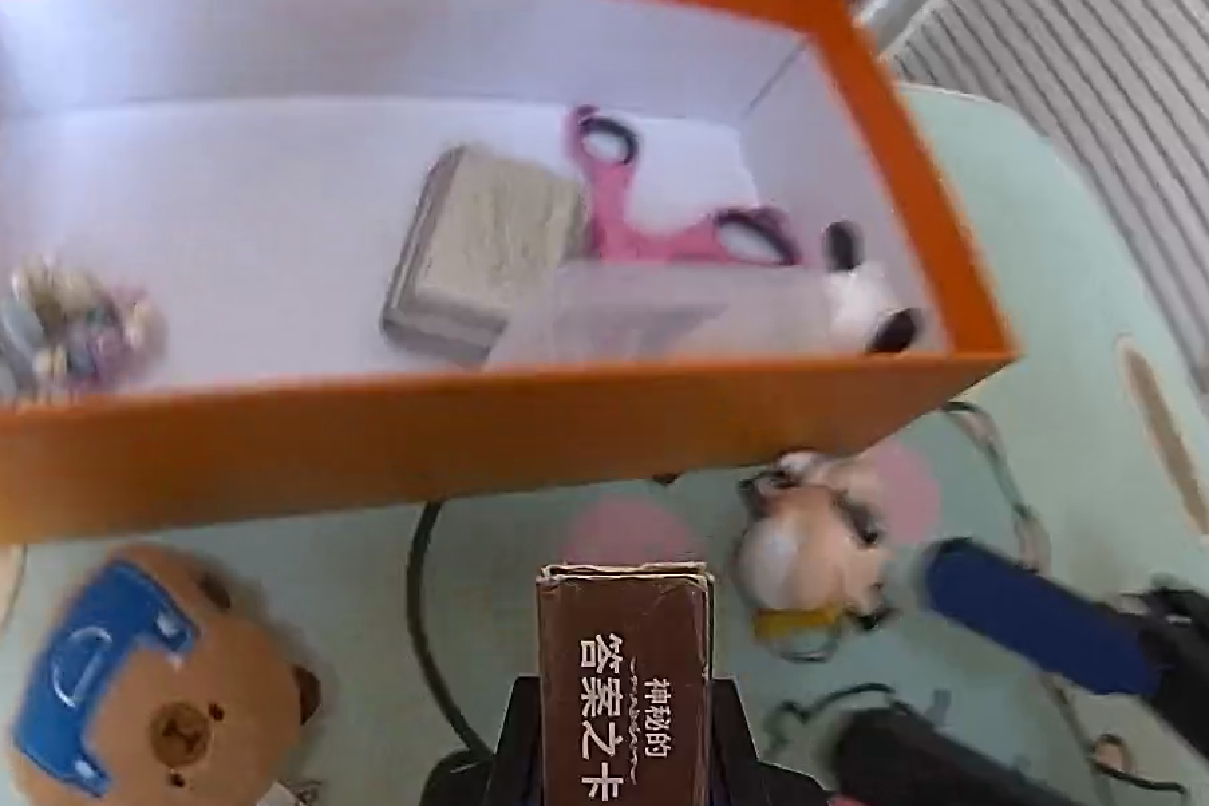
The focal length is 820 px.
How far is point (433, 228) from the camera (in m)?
0.181
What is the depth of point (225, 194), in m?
0.182
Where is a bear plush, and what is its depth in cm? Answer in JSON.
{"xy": [161, 714], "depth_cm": 11.9}
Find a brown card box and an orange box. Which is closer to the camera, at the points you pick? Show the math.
Brown card box: at (625, 781), depth ≈ 8.3 cm
Orange box: at (409, 459), depth ≈ 14.8 cm
Depths: 8.3 < 14.8
Answer: brown card box
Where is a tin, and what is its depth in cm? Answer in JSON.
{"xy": [482, 252], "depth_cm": 18.3}
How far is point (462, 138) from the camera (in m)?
0.214
